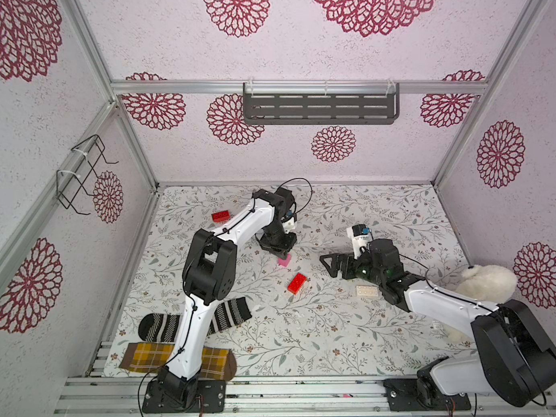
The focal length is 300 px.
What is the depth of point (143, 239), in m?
1.09
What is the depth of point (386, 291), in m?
0.68
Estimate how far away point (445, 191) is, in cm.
126.0
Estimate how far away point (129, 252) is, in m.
1.09
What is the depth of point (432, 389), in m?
0.66
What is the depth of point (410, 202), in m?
1.18
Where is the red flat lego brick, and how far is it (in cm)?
(299, 280), 94.6 cm
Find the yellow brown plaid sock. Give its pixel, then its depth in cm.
(217, 364), 80.4 cm
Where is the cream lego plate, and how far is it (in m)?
(360, 290), 0.924 m
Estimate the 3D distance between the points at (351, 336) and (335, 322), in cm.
5.8
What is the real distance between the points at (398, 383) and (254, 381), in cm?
37.1
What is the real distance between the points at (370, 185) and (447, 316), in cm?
76.1
